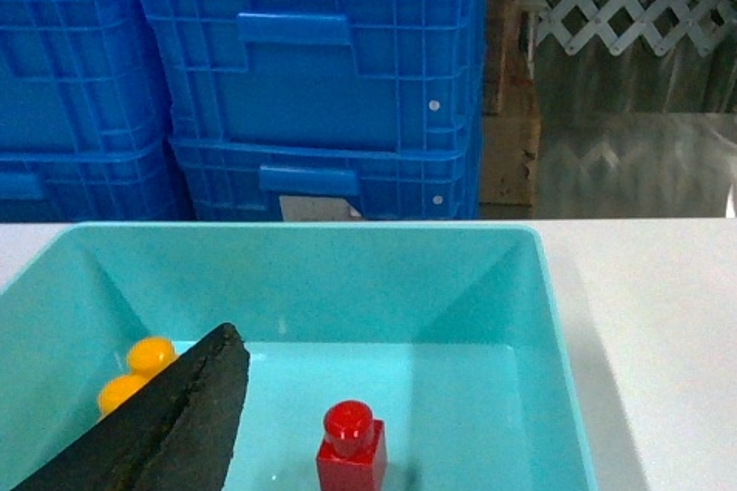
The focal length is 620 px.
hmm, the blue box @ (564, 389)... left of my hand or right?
right
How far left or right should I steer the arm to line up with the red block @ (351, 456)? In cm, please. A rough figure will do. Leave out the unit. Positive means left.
+6
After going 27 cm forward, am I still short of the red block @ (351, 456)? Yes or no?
no
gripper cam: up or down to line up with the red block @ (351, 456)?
down
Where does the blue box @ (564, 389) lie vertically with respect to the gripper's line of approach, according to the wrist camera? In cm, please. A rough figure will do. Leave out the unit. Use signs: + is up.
-15
